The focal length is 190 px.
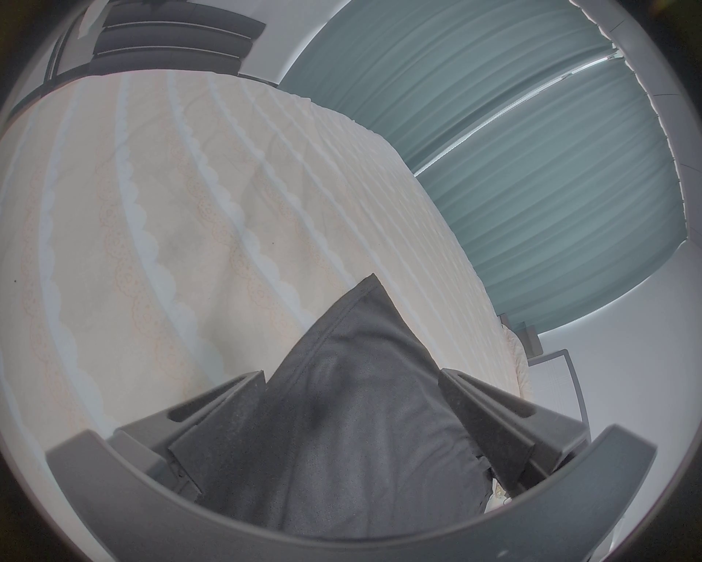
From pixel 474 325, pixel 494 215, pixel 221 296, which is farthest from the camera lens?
pixel 494 215

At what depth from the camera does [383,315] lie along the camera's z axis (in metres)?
0.220

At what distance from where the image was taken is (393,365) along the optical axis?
197 millimetres

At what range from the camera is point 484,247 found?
1248mm

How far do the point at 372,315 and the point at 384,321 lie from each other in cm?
1.9

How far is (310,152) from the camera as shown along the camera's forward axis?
28.7 centimetres

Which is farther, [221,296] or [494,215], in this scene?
[494,215]

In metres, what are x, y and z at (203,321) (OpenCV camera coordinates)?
(-0.095, 0.026, 0.103)

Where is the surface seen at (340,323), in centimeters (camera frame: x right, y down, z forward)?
(-1.0, 4.0, 17.9)

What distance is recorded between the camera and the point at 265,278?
148 millimetres

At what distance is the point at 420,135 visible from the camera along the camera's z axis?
108.3 cm

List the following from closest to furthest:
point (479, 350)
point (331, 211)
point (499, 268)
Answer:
point (331, 211)
point (479, 350)
point (499, 268)

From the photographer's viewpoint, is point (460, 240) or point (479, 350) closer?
point (479, 350)

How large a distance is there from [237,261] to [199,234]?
0.121ft

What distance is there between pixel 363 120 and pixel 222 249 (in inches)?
63.29

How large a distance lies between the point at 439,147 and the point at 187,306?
1.527 metres

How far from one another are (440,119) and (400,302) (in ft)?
4.685

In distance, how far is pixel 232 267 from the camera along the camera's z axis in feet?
0.429

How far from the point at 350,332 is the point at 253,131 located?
0.301 meters

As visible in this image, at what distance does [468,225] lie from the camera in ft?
4.050

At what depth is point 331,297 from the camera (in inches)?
7.39

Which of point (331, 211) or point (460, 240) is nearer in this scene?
point (331, 211)

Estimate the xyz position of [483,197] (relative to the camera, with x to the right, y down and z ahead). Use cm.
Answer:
(93.1, -58.0, 109.3)
